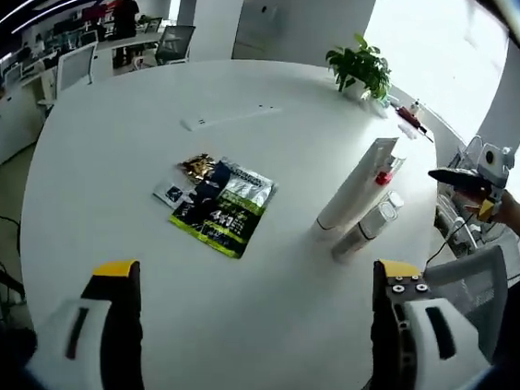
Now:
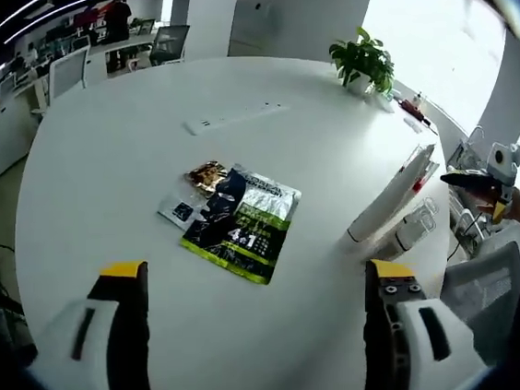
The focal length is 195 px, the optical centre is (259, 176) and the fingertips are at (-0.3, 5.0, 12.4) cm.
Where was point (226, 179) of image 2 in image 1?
[213, 169]
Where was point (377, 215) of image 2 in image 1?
[341, 204]
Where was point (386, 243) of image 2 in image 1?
[351, 232]
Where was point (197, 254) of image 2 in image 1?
[182, 230]
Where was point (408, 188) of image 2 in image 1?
[367, 180]
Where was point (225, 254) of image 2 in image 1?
[206, 231]
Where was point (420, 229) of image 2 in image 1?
[382, 219]
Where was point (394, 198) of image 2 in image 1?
[353, 188]
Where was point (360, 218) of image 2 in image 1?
[327, 207]
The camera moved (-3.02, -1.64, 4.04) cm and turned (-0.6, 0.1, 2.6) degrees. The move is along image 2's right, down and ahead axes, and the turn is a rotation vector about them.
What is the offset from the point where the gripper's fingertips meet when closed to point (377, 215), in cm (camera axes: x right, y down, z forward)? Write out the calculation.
Match in image 1: (341, 204)
Lens distortion: too large to triangulate
Depth ~ 18.6 cm
Right of the camera ~ 13.2 cm
Down from the camera ~ 4.4 cm
Offset = (right, down, depth) - fingertips = (13.2, 4.4, 18.6) - (-0.3, 5.0, 12.4) = (13.5, -0.6, 6.2) cm
Would the fingertips close on that exact spot? no
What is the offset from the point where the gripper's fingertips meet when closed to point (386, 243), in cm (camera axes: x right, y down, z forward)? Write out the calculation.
Match in image 1: (351, 232)
Lens distortion: too large to triangulate
Depth ~ 18.9 cm
Right of the camera ~ 15.5 cm
Down from the camera ~ 8.2 cm
Offset = (right, down, depth) - fingertips = (15.5, 8.2, 18.9) - (-0.3, 5.0, 12.4) = (15.8, 3.2, 6.5) cm
Would the fingertips close on that exact spot? no
